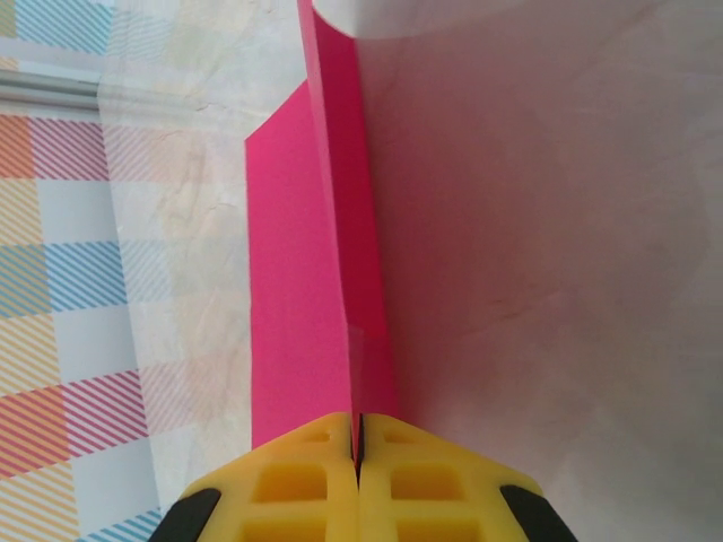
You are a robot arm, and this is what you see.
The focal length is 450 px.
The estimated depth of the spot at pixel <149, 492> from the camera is 21.3 inches.
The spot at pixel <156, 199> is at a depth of 14.7 inches.
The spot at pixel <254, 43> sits 8.1 inches from the camera.
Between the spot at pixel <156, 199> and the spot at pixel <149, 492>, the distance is 15.1 inches.
